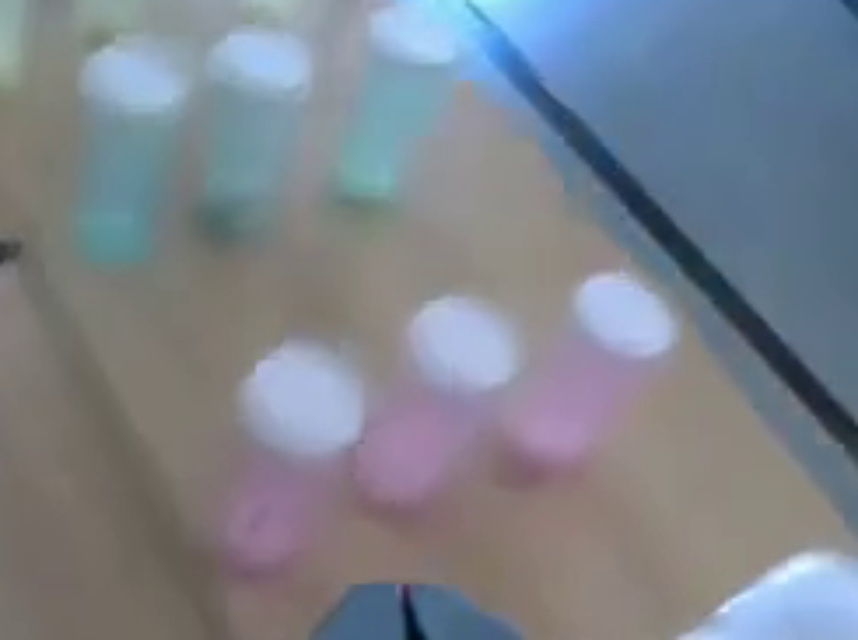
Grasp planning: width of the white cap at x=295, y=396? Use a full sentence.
Side to side, the width of the white cap at x=295, y=396 is about 1.1 in.
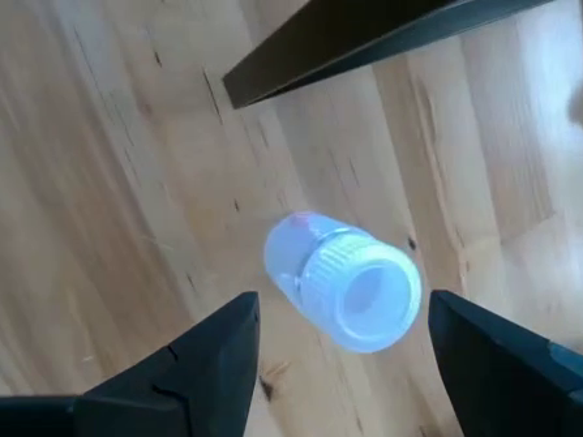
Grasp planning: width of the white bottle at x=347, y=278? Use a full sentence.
Side to side, the width of the white bottle at x=347, y=278 is about 1.2 in.
